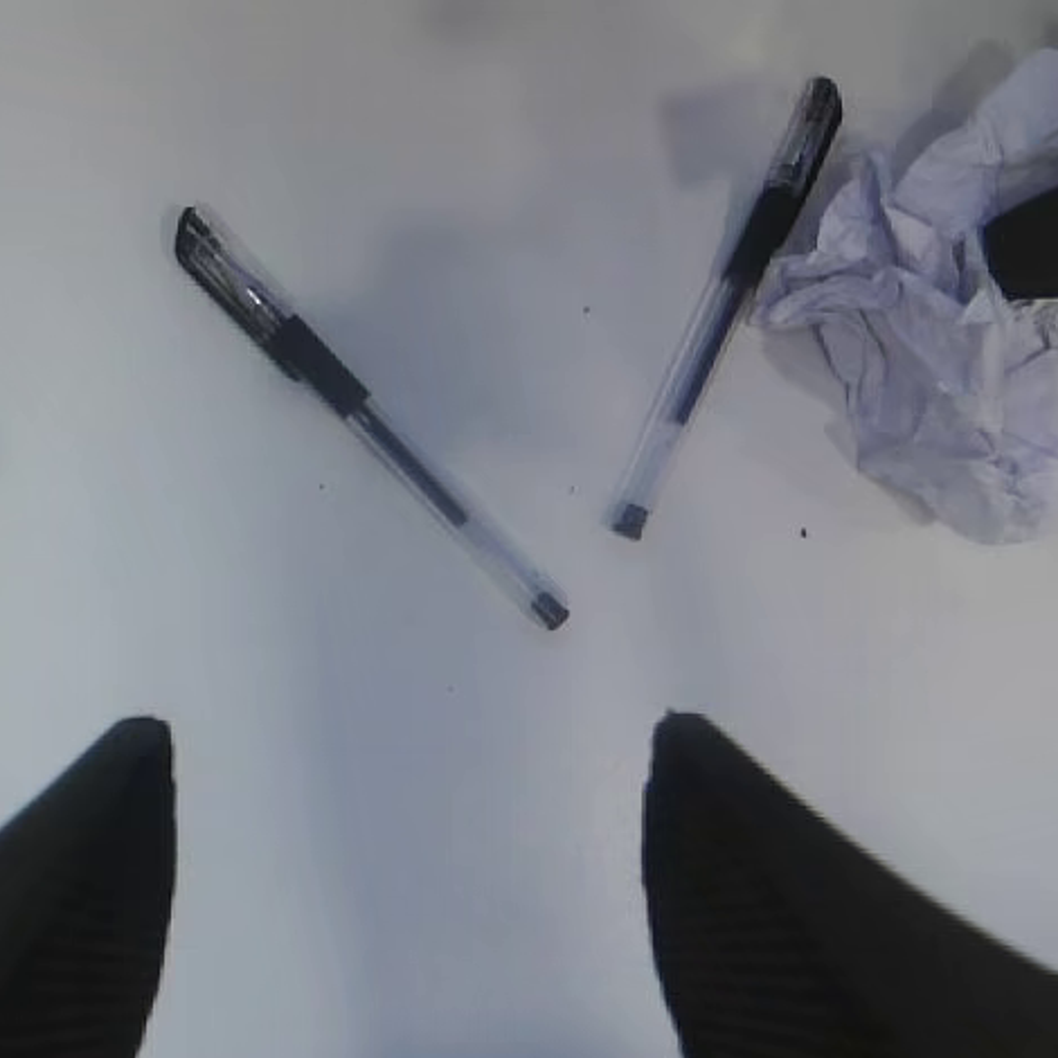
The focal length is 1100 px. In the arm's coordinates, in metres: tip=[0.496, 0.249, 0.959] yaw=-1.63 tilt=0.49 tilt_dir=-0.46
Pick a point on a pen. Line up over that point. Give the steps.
Pen: pixel (219, 264)
Where the gripper would land: (266, 669)
Gap right in the picture ≈ -0.015 m
Gap up in the picture ≈ 0.108 m
Picture right, in the arm's axes = (cos(yaw), sin(yaw)) = (cos(-1.63), sin(-1.63)) = (-0.059, -0.998)
Picture up, in the arm's axes = (-sin(yaw), cos(yaw)) = (0.998, -0.059)
Move = gap right × picture right + gap up × picture up = -0.015 × (-0.059, -0.998) + 0.108 × (0.998, -0.059) = (0.109, 0.009) m
Target = tip + move = (0.496, 0.249) + (0.109, 0.009) = (0.605, 0.258) m
Length of the move = √(0.109² + 0.009²) = 0.109 m
Already lined up (within 0.02 m)? 0.109 ≥ 0.02, so no
